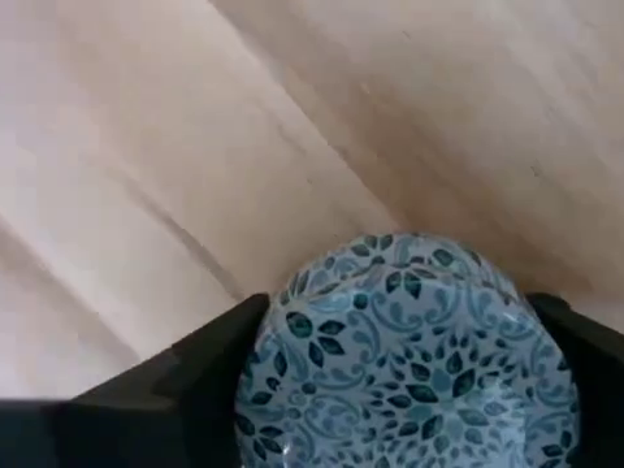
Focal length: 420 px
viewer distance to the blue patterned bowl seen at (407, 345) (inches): 3
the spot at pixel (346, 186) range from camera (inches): 4
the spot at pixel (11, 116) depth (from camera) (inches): 5
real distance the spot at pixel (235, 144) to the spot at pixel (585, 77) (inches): 3
